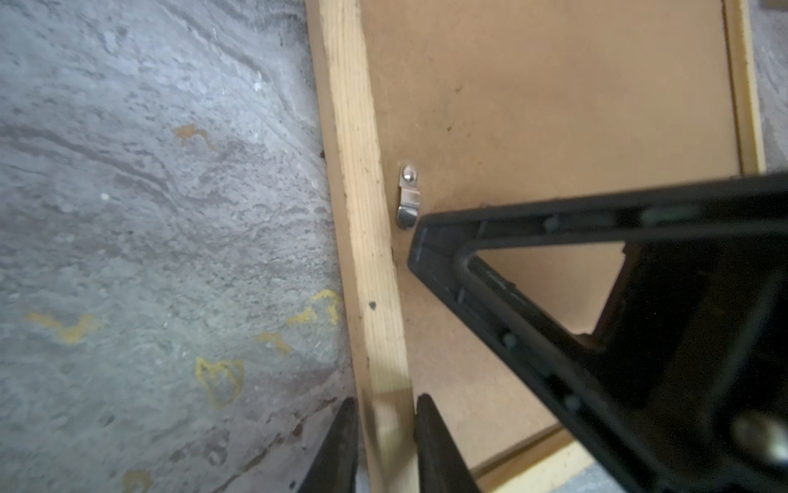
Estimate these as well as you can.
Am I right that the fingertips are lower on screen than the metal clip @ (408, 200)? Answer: Yep
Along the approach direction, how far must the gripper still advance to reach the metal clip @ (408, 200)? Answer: Around 40 mm
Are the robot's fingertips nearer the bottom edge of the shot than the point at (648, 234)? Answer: Yep
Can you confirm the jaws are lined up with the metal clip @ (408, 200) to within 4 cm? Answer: Nope
